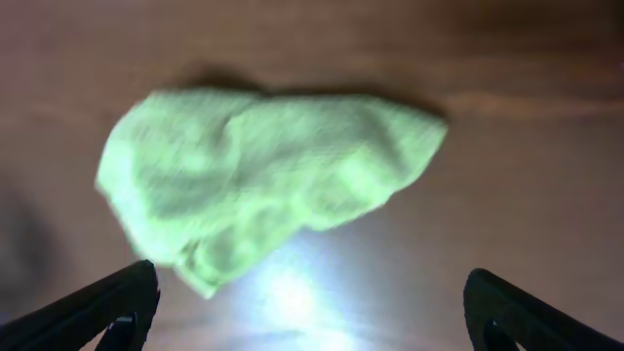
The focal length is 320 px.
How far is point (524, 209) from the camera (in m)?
0.216
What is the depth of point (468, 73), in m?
0.217
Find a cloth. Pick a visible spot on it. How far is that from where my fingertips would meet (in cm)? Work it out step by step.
Where the fingertips would meet: pixel (308, 290), depth ≈ 9.5 cm
Cloth: pixel (235, 167), depth ≈ 25.1 cm
Ahead = object depth - fingertip depth = 25.1 - 9.5 = 15.6 cm
Right of the fingertips ≈ -5.8 cm
Down from the fingertips ≈ -4.0 cm
Straight-line distance = √(ahead² + right² + down²) = √(15.6² + (-5.8)² + (-4.0)²) = 17.1 cm
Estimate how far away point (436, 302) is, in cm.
23.7
